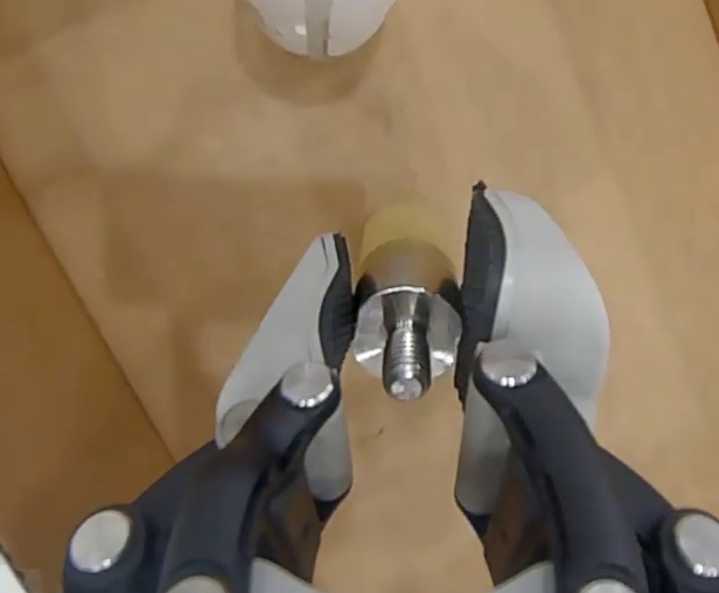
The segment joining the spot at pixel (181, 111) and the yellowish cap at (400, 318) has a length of 9.0 cm.
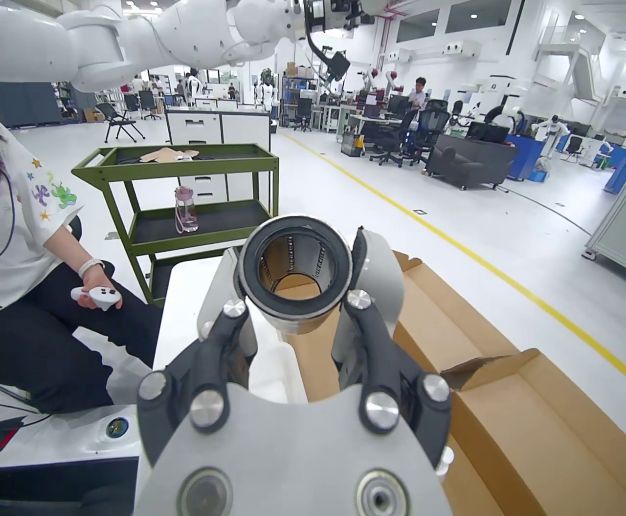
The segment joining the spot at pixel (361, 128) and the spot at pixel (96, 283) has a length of 454.1 cm.
